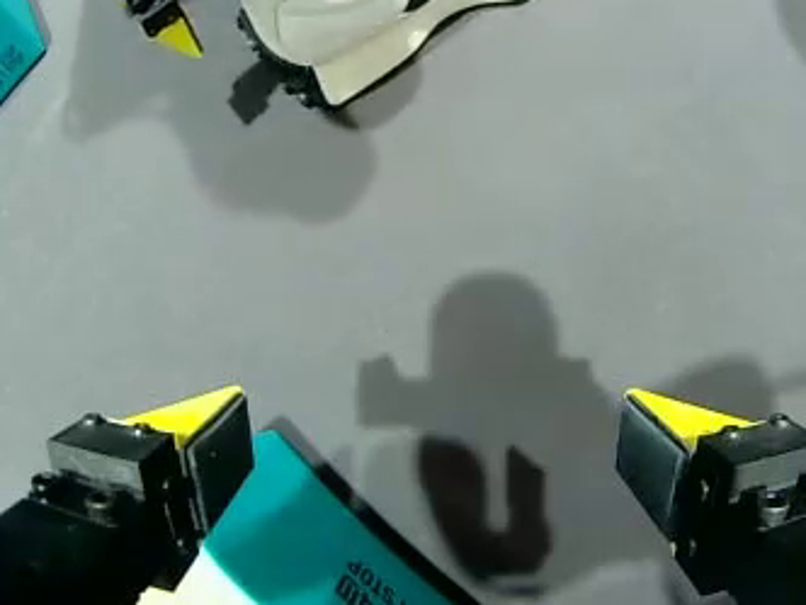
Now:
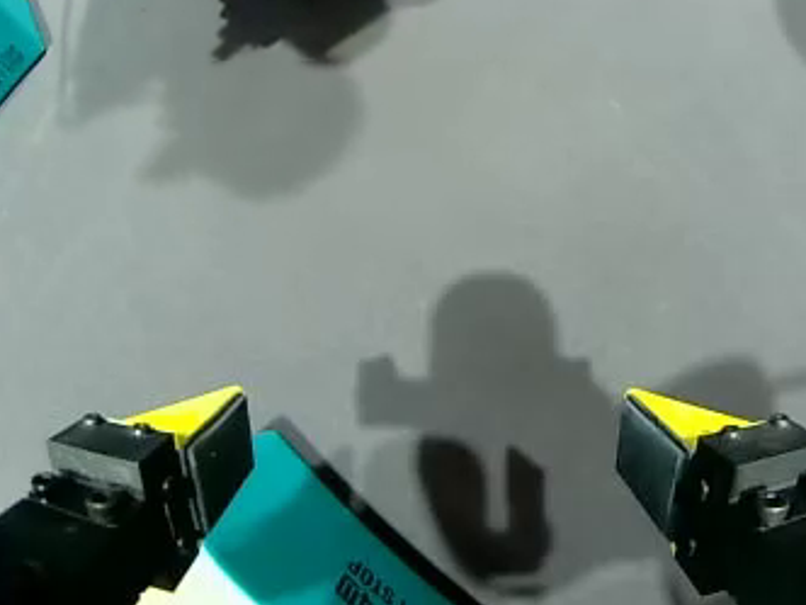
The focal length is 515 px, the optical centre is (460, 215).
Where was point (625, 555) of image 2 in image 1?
[624, 554]
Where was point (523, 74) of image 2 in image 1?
[523, 75]
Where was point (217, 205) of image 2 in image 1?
[218, 206]
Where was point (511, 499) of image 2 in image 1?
[511, 499]
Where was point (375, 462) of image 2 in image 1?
[375, 463]
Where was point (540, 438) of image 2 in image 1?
[540, 438]
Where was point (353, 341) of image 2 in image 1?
[354, 342]
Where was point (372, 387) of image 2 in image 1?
[373, 388]
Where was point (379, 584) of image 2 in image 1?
[380, 584]
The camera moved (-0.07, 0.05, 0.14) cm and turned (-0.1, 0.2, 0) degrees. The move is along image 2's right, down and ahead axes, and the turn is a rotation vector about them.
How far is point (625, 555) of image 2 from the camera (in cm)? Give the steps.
Match in image 1: (624, 554)
Lens distortion: too large to triangulate
Depth by eye ≈ 24.5 cm
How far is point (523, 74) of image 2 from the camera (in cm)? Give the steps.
Match in image 1: (523, 75)
Lens distortion: small
With the camera's turn undone = (523, 75) rotated by (0.1, -0.2, 0) degrees = (521, 74)
Shift in x = 521 - 523 = -2 px, too small to triangulate
Depth by eye ≈ 33.2 cm
